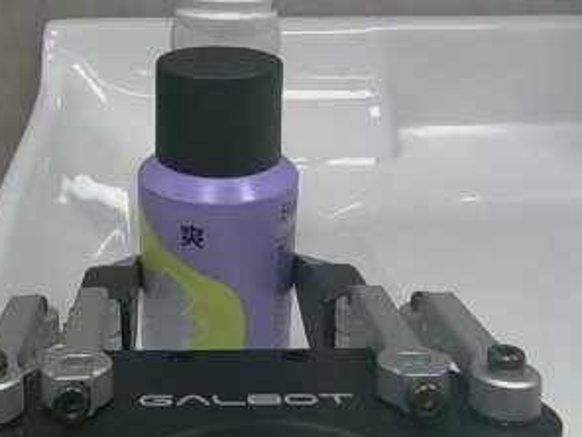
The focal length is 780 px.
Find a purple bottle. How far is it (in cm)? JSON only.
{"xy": [219, 187], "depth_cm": 20.2}
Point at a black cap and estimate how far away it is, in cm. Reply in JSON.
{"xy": [219, 95], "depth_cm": 19.9}
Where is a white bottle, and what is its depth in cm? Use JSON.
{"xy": [223, 10], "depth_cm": 29.2}
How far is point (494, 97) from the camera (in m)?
0.497
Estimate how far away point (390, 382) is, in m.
0.128
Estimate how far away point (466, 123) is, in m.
0.498
